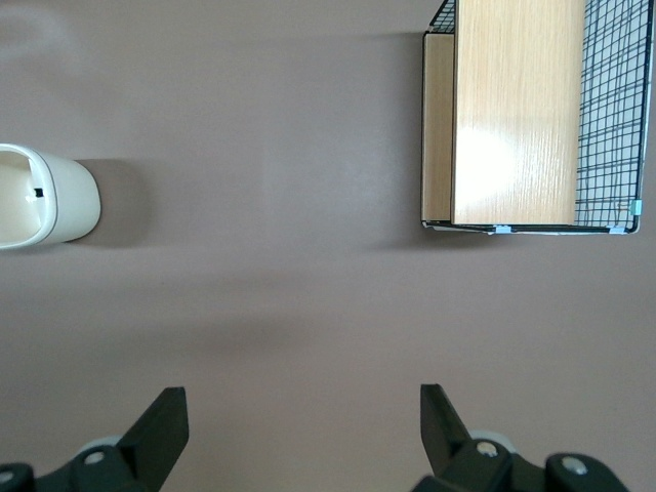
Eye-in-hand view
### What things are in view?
White container, wire basket with wooden boards, black gripper fingers

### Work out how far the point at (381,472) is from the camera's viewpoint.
683 mm

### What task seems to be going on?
Unclear; the gripper is empty and not touching anything

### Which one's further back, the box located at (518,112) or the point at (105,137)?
The point at (105,137)

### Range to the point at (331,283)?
650 mm

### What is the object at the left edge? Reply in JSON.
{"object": "white cup-like container"}

